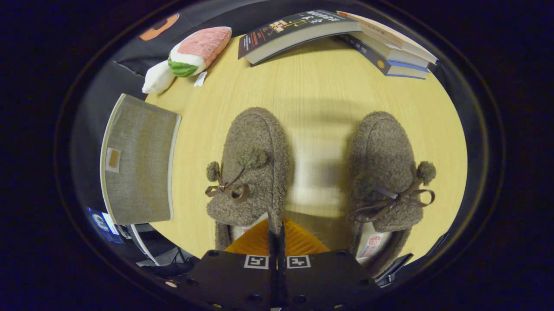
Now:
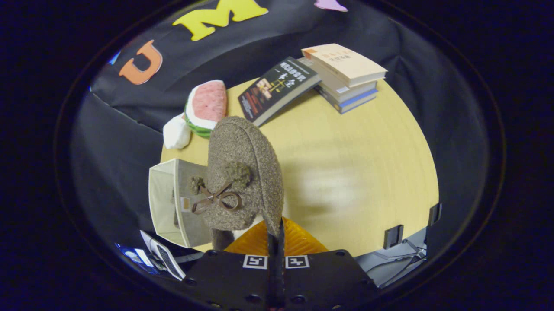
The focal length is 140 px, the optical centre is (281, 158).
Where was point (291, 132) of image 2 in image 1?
[303, 77]
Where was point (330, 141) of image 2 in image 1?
[366, 104]
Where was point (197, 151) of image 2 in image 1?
[174, 97]
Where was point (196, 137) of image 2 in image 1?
[177, 80]
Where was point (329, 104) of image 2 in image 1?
[368, 60]
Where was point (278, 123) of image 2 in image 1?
[287, 63]
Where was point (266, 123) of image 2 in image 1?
[269, 61]
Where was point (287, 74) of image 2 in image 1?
[313, 16]
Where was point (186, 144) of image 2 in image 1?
[165, 88]
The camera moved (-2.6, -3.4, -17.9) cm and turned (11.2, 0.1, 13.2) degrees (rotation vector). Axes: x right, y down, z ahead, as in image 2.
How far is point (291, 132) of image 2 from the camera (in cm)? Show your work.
In image 1: (303, 77)
Lens distortion: too large to triangulate
Estimated depth ~ 40.5 cm
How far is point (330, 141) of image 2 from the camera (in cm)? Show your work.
In image 1: (366, 104)
Lens distortion: too large to triangulate
Estimated depth ~ 36.4 cm
